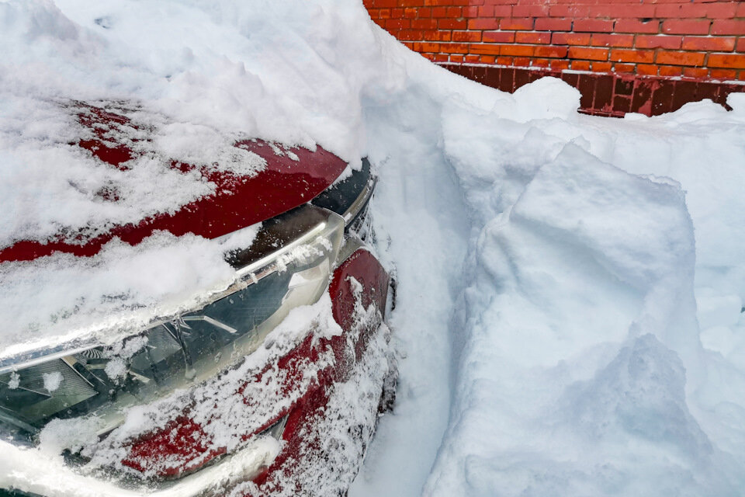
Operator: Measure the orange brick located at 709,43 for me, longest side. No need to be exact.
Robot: 23 cm.
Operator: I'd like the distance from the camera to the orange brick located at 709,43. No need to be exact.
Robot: 244 cm.
